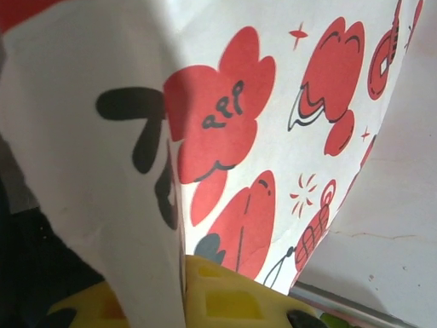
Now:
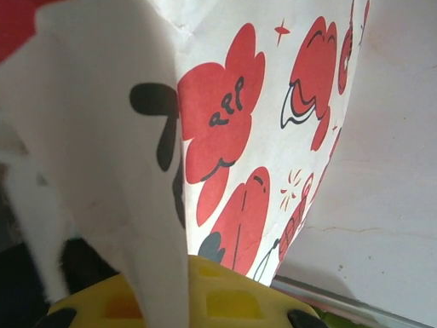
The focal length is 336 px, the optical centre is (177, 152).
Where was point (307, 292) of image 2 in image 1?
[334, 303]
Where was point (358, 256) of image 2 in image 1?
[390, 265]
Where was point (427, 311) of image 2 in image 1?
out of view
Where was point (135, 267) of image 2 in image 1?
moved
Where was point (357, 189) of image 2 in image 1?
[389, 192]
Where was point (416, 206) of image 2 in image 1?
out of view
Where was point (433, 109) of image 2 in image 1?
out of view
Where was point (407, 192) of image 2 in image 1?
out of view
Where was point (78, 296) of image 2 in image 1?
on the gripper
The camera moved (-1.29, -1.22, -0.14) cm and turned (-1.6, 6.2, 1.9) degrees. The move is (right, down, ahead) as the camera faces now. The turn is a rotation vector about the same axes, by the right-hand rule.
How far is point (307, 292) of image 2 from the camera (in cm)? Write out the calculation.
Same point in image 1: (334, 303)
Lens distortion: small
Corrected for the turn = (334, 303) rotated by (1.6, -6.2, -1.9) degrees = (295, 281)
Parallax in x = 295 - 307 = -12 px
Pixels from centre = 295 - 177 = 118 px
Depth = (focal length × move right - pixels from centre × move ahead) / parallax = (336 × (-1.29) - 118 × (-0.14)) / (-12) = (-433.44 - (-16.52)) / (-12) = -416.92 / (-12) = 34.7 cm
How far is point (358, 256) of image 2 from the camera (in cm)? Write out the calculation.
Same point in image 1: (390, 265)
Lens distortion: small
Corrected for the turn = (390, 265) rotated by (1.6, -6.2, -1.9) degrees = (344, 242)
Parallax in x = 344 - 358 = -14 px
Pixels from centre = 344 - 177 = 167 px
Depth = (focal length × move right - pixels from centre × move ahead) / parallax = (336 × (-1.29) - 167 × (-0.14)) / (-14) = (-433.44 - (-23.38)) / (-14) = -410.06 / (-14) = 29.3 cm
